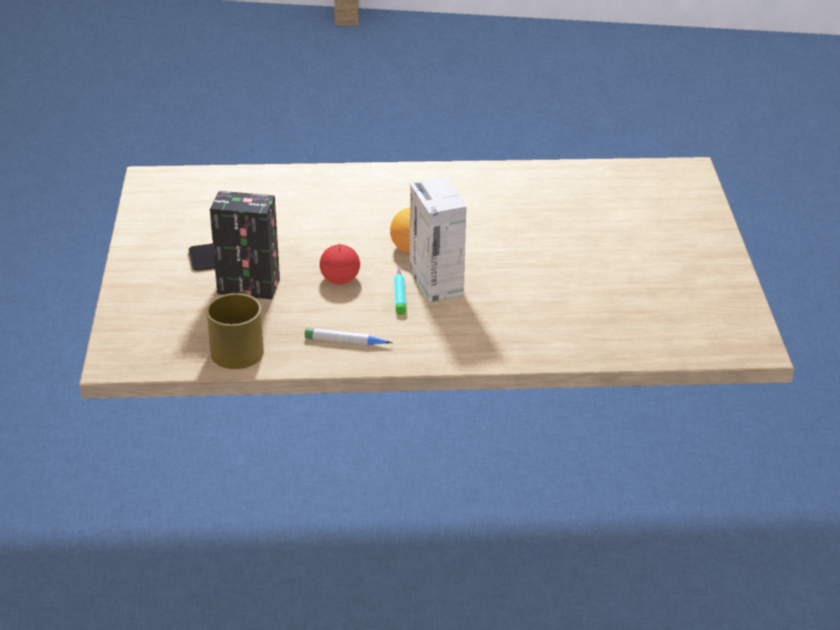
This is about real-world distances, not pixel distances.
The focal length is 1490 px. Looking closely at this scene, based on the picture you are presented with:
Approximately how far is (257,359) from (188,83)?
99.35 inches

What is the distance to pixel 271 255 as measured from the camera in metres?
2.349

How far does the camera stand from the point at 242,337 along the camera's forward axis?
2.210 meters

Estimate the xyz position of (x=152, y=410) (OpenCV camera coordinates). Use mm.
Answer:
(-602, 216, 3345)

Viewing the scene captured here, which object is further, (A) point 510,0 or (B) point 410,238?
(A) point 510,0

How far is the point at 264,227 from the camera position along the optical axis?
2.305m

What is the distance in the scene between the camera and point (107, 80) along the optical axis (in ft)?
15.154

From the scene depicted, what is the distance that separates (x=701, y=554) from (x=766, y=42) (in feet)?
7.830

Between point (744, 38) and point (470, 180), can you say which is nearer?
point (470, 180)

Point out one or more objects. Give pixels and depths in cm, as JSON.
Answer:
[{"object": "marker", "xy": [400, 293], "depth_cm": 237.3}]

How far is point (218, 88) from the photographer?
180.25 inches

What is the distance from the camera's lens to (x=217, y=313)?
7.417ft

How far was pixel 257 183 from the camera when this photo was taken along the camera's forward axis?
2673 millimetres

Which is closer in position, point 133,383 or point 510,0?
point 133,383

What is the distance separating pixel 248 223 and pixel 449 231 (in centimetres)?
31.1

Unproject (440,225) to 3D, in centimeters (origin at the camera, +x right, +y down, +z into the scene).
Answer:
(3.2, -13.9, 230.2)

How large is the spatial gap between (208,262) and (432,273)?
0.384 meters

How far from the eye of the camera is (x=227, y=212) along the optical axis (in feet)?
7.538
